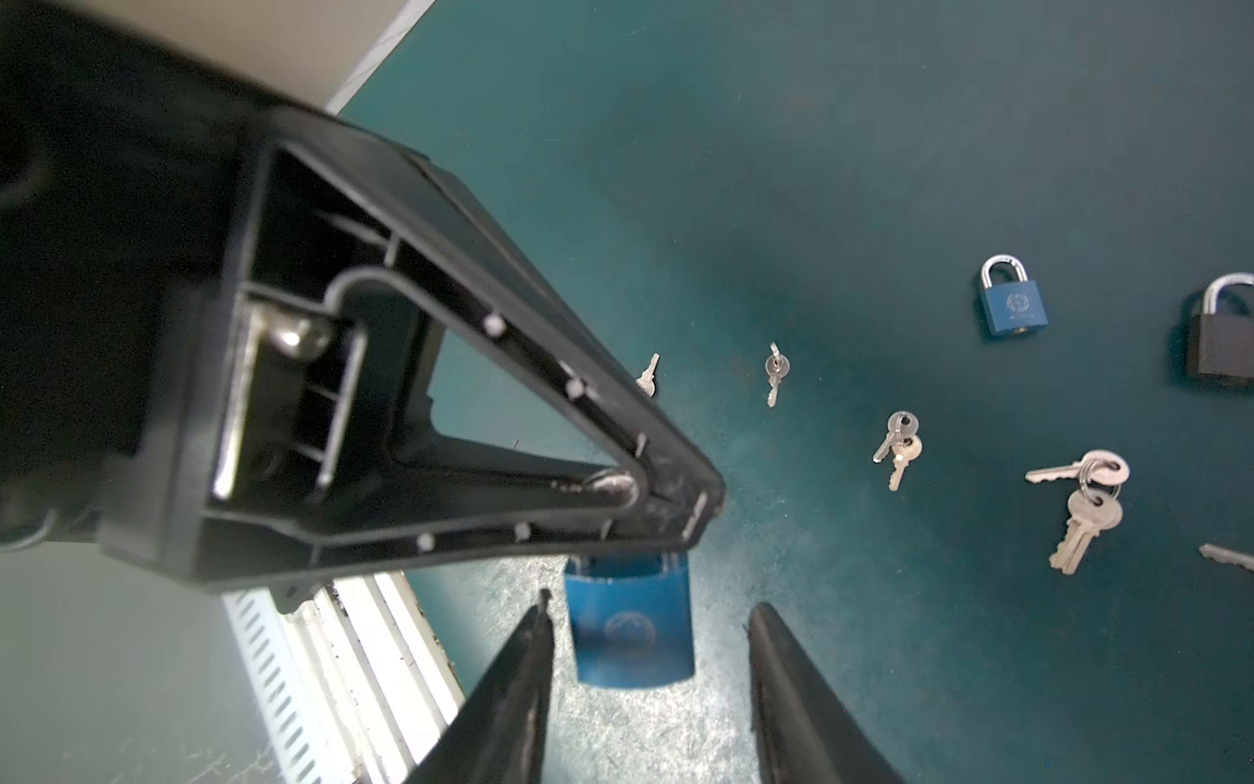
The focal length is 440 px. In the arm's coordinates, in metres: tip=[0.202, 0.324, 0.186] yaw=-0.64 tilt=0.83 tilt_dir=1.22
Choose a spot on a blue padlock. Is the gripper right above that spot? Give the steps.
Blue padlock: at (628, 632)
Where the gripper would land: (645, 629)
Offset right in the image ~ 0.001 m
Offset up in the image ~ 0.002 m
Image right, in the arm's axes = (cos(yaw), sin(yaw)) = (cos(-0.64), sin(-0.64)) = (0.802, -0.597)
Image up, in the arm's axes = (-sin(yaw), cos(yaw)) = (0.597, 0.802)
Move = offset right * image right + offset up * image up = 0.001 * (0.802, -0.597) + 0.002 * (0.597, 0.802) = (0.002, 0.001) m
New position = tip + move = (0.202, 0.324) + (0.002, 0.001) = (0.204, 0.325) m
Distance to move = sqrt(0.002**2 + 0.001**2) = 0.002 m
Lined up (within 0.02 m)? 0.002 < 0.02, so yes
